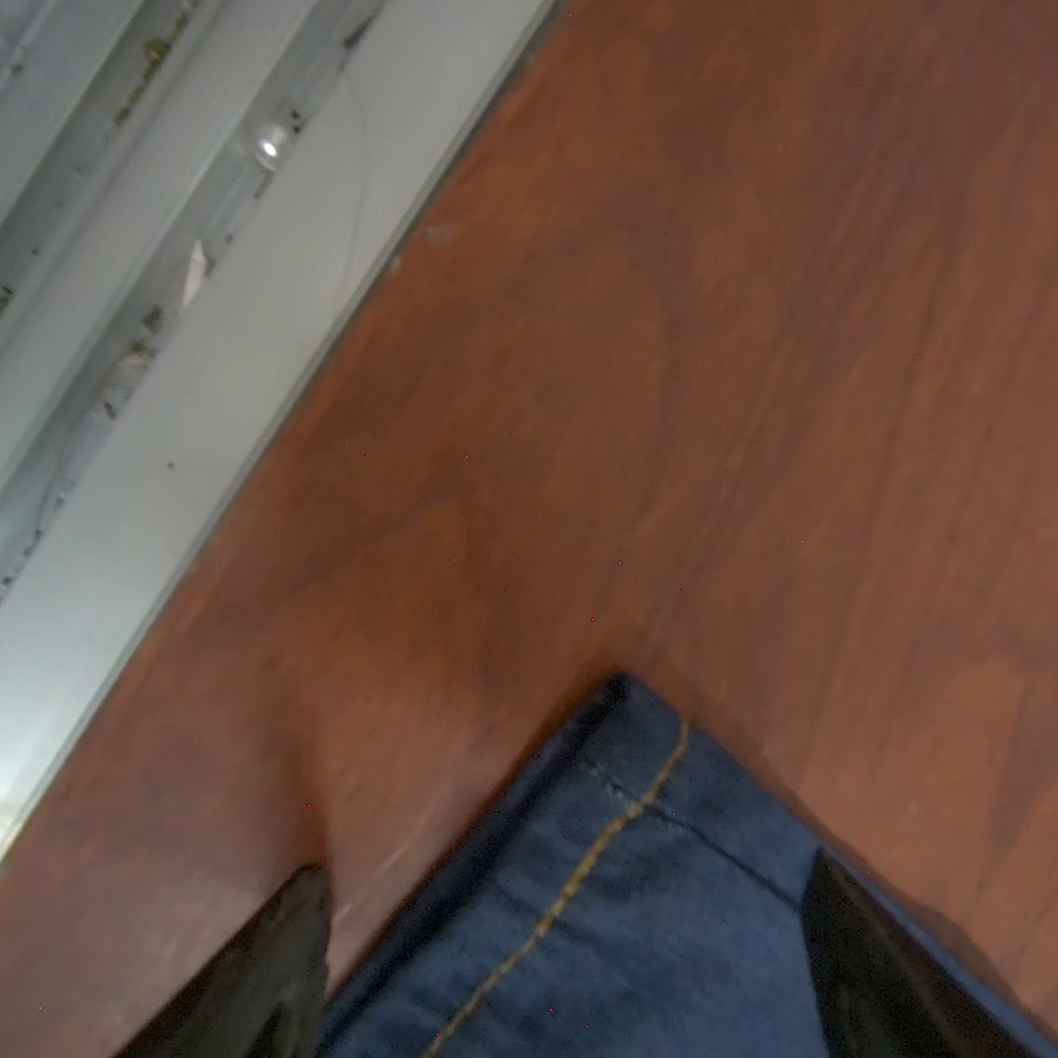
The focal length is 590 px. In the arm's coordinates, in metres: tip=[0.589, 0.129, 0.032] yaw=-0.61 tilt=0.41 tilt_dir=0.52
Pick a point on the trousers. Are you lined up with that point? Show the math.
Trousers: at (653, 915)
Where the gripper would land: (555, 847)
Gap right in the image ≈ 0.018 m
Gap up in the image ≈ -0.015 m
Image right, in the arm's axes = (cos(yaw), sin(yaw)) = (cos(-0.61), sin(-0.61)) = (0.820, -0.573)
Image up, in the arm's axes = (-sin(yaw), cos(yaw)) = (0.573, 0.820)
Move = gap right × image right + gap up × image up = 0.018 × (0.820, -0.573) + (-0.015) × (0.573, 0.820) = (0.006, -0.023) m
New position = tip + move = (0.589, 0.129) + (0.006, -0.023) = (0.595, 0.106) m
Distance to move = √(0.006² + (-0.023)²) = 0.024 m
Lined up (within 0.02 m)? 0.024 ≥ 0.02, so no
